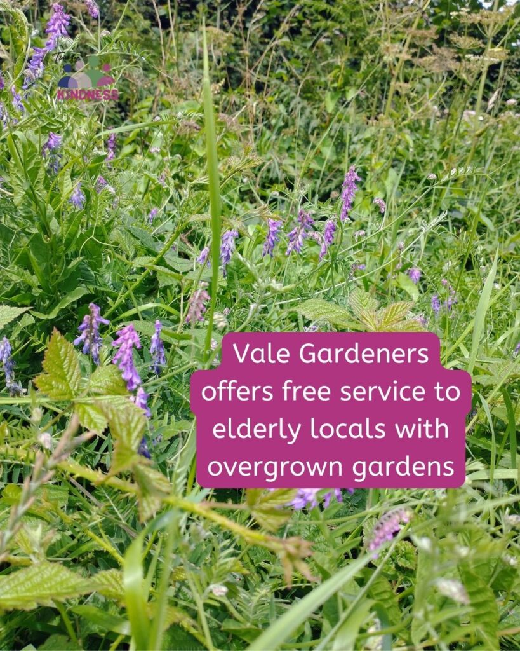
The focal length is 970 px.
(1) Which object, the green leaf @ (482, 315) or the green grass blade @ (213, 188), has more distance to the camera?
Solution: the green leaf
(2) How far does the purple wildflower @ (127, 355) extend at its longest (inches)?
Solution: 2.1 inches
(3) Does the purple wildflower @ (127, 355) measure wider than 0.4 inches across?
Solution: yes
